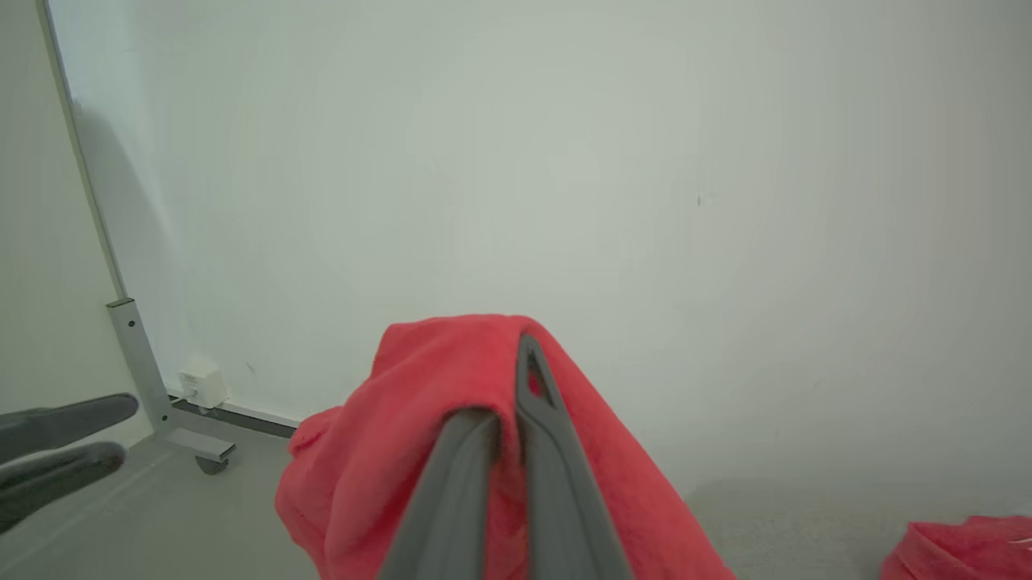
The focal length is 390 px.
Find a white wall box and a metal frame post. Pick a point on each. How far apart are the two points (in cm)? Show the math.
White wall box: pixel (201, 385), depth ≈ 88.6 cm
Metal frame post: pixel (136, 354), depth ≈ 73.9 cm
Difference in the image plane ≈ 8.6 cm
Depth difference = 88.6 - 73.9 = 14.7 cm
Straight-line distance = sqrt(difference in the image plane^2 + depth difference^2) = sqrt(8.6^2 + 14.7^2) = 17.0 cm
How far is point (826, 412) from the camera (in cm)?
56.7
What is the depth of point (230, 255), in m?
0.78
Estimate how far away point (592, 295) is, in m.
0.60
